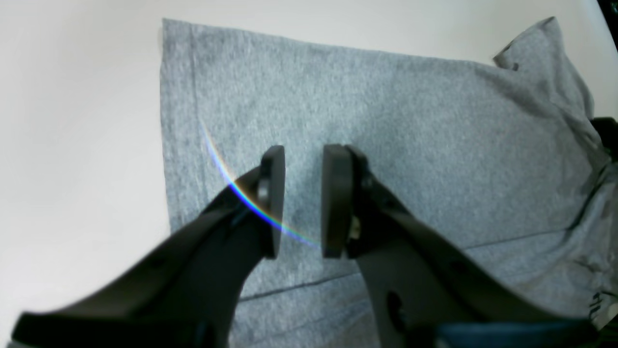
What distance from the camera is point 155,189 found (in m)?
0.199

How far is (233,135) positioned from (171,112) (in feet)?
0.160

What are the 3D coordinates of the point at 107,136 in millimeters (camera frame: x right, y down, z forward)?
(-151, -30, 191)

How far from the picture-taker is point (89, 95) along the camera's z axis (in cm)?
18.9

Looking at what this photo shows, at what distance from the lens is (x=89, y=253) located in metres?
0.180

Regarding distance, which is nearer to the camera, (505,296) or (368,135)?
(505,296)

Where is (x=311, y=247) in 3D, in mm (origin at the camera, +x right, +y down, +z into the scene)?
(-3, 59, 220)

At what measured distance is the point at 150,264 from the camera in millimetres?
61

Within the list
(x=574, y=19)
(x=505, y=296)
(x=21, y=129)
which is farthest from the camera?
(x=574, y=19)

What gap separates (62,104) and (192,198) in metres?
0.110

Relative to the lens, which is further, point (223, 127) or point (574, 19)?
point (574, 19)

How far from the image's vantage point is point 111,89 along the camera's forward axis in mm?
194

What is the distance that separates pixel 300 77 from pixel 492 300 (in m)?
0.227

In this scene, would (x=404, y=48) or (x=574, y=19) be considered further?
(x=574, y=19)

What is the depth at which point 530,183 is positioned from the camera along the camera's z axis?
31.4 centimetres

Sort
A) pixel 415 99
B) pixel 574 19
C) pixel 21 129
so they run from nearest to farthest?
pixel 21 129
pixel 415 99
pixel 574 19

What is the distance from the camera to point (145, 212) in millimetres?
194

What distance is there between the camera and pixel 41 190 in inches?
6.86

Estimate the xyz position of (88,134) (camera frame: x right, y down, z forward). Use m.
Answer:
(-0.162, -0.031, 0.186)

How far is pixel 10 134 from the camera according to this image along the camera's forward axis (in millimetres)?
171

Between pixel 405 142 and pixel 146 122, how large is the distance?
0.763 feet

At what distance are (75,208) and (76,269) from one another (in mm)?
42

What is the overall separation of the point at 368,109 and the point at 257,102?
0.109 m
